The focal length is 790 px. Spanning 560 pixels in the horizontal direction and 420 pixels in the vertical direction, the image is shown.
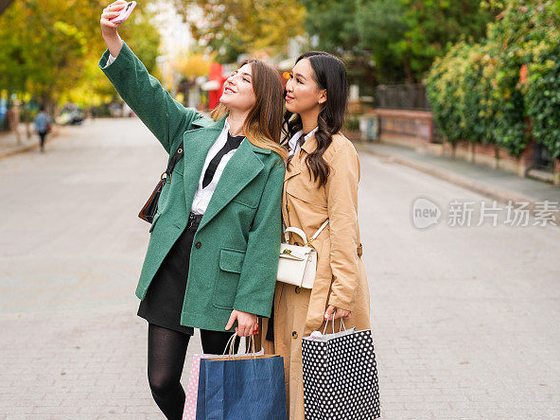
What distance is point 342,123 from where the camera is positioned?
10.5 feet

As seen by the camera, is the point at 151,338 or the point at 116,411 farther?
the point at 116,411

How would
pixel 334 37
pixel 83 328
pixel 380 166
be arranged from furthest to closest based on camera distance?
pixel 334 37 → pixel 380 166 → pixel 83 328

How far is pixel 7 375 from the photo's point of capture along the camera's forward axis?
5014 mm

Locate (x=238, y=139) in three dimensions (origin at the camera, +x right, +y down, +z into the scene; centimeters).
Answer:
(-17, -29, 325)

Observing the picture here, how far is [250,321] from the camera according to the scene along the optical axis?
3.06 meters

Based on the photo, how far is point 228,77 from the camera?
10.8 ft

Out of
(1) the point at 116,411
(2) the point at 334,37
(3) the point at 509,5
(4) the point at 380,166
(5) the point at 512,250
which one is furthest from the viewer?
(2) the point at 334,37

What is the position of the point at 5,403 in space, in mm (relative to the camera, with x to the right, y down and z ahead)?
(-1600, 1127, 4509)

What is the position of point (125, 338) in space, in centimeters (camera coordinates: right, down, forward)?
(-117, 97, 589)

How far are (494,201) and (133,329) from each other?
1026 centimetres

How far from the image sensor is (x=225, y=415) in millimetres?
2918

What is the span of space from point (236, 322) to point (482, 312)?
13.7 feet

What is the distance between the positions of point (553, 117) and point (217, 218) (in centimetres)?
1249

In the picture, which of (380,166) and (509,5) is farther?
(380,166)

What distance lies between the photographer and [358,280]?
124 inches

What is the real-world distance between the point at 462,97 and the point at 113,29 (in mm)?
18664

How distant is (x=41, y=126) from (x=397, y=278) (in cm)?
2472

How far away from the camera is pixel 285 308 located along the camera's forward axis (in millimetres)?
3165

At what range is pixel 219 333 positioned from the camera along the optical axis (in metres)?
3.28

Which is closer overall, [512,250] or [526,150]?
[512,250]

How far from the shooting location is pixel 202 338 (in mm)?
3326

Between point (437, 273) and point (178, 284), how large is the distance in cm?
556
